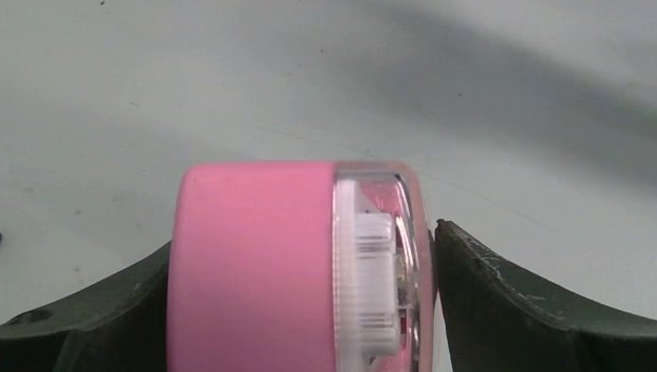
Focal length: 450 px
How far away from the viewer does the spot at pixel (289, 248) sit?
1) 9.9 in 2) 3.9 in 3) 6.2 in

2)

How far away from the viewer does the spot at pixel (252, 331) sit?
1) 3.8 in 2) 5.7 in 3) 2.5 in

1)

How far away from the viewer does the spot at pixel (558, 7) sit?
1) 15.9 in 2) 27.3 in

1)

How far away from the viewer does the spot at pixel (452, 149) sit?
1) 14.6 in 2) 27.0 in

1)

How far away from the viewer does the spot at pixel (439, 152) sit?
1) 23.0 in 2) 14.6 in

2)

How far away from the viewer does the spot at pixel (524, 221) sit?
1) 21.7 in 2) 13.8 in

2)

